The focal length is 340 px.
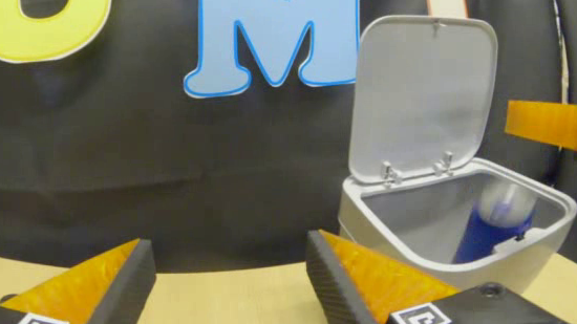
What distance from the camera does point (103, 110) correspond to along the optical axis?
20.48 inches

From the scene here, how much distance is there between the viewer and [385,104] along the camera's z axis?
1.250 feet

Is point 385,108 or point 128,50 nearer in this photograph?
point 385,108

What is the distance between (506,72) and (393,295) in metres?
0.918

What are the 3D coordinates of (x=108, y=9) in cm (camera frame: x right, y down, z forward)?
(-31.0, -29.5, 46.4)

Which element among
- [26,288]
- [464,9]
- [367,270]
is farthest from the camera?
[464,9]

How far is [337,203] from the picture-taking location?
74.5cm

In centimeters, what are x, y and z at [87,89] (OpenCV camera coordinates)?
(-35.1, -13.3, 49.9)

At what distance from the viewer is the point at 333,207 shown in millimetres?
744

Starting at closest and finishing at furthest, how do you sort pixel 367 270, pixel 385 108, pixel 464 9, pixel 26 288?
pixel 367 270 < pixel 385 108 < pixel 26 288 < pixel 464 9

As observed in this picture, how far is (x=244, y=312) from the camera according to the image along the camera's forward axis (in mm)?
519

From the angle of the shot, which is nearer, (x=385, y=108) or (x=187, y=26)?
(x=385, y=108)

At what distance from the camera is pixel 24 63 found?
43.8 cm

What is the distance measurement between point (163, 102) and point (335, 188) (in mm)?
412

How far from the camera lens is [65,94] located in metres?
0.488

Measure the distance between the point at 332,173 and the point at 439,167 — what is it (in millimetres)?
289

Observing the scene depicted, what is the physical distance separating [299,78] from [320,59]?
59 millimetres

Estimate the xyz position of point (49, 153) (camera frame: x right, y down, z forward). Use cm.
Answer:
(-43.7, 0.5, 51.1)

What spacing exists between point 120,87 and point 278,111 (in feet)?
0.981

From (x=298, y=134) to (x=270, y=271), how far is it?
1.018 ft

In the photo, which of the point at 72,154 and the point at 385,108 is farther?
the point at 72,154

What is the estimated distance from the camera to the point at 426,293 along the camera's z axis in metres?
0.101

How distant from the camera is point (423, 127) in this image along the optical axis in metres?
0.417
